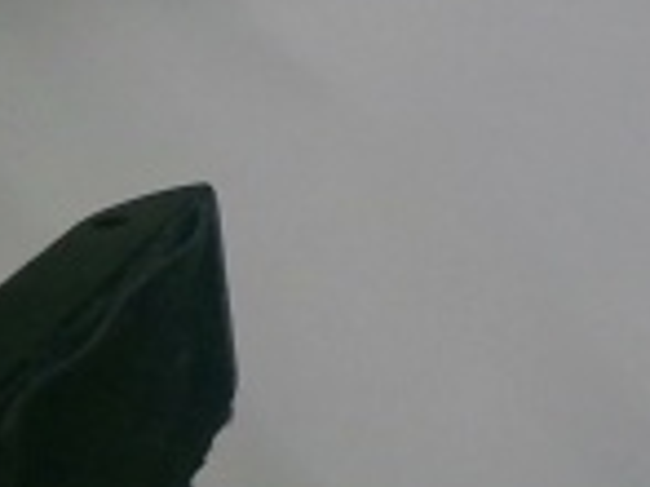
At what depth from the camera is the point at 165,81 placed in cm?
26.6

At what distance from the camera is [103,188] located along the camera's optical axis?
0.24m

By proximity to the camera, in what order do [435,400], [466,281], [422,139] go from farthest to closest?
[422,139]
[466,281]
[435,400]

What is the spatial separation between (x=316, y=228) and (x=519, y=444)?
7.1 cm

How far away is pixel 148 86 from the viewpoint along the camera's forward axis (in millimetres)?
263

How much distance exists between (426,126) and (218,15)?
0.07 meters

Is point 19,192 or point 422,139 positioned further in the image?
point 422,139

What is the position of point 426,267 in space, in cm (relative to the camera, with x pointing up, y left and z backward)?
(-0.6, -2.4, -22.7)

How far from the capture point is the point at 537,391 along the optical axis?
205 millimetres

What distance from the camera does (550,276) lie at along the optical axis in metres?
0.23

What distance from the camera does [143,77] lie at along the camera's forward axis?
266 millimetres

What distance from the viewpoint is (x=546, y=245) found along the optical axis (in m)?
0.24

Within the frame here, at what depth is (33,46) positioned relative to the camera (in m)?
0.27

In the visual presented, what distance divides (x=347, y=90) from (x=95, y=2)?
0.07 metres

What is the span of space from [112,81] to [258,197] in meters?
0.06

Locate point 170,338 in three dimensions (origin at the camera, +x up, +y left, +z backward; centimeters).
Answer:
(-0.8, 1.2, -8.5)

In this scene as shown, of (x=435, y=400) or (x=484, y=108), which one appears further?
(x=484, y=108)

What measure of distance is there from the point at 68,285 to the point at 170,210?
0.54 inches

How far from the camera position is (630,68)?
297 mm

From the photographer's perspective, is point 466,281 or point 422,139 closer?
point 466,281

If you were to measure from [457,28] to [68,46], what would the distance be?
11.1cm

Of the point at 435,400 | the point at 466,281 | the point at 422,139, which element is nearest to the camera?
the point at 435,400

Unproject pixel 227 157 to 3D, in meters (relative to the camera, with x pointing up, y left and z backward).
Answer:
(0.022, 0.022, -0.247)
